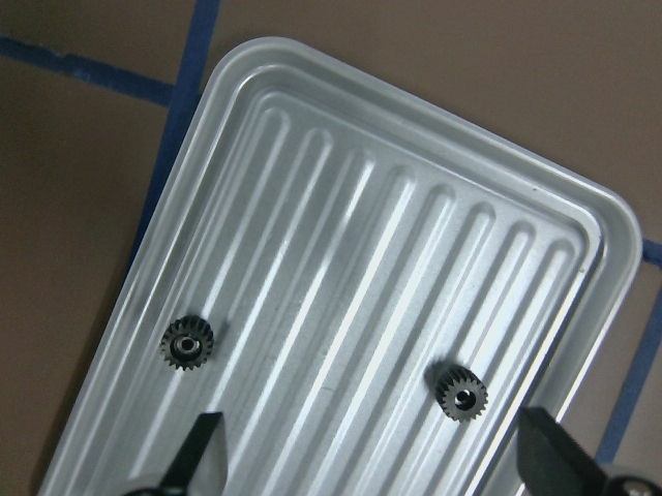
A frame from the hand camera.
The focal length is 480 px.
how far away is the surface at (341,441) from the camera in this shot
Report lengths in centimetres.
Roughly 23.0 centimetres.
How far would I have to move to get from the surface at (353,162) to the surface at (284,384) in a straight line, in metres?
Roughly 0.108 metres.
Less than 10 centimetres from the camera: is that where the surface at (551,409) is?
No.
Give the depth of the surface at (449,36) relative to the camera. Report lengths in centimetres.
Roughly 20.9 centimetres.
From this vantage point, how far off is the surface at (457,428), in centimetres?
Roughly 23.2 centimetres.
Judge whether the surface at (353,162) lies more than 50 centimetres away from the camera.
No.
